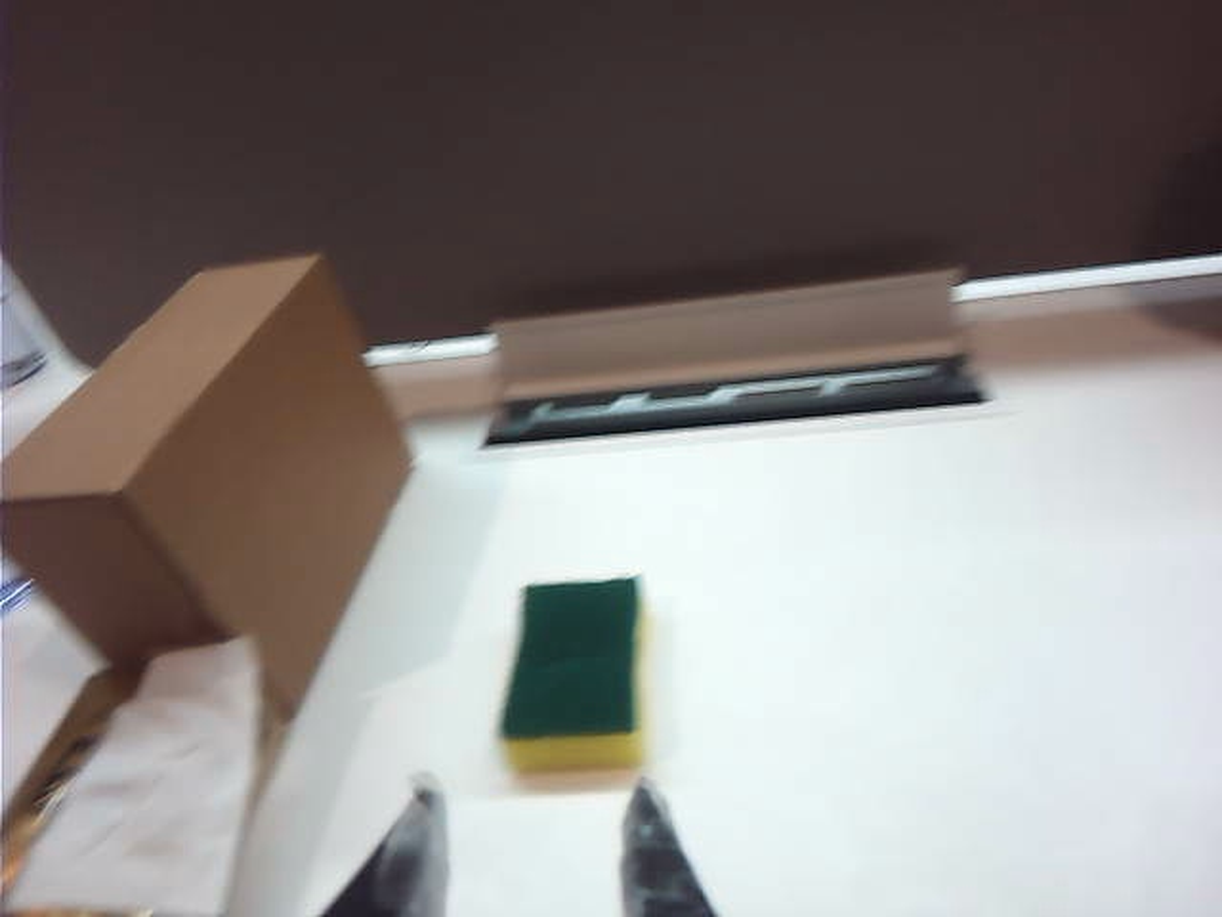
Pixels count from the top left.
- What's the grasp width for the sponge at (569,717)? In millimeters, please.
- 66mm
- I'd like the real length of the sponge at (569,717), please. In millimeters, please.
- 102mm
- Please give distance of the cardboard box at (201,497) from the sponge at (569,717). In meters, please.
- 0.21m
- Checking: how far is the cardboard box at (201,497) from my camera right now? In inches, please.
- 17in
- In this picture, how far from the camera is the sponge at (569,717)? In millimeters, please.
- 425mm
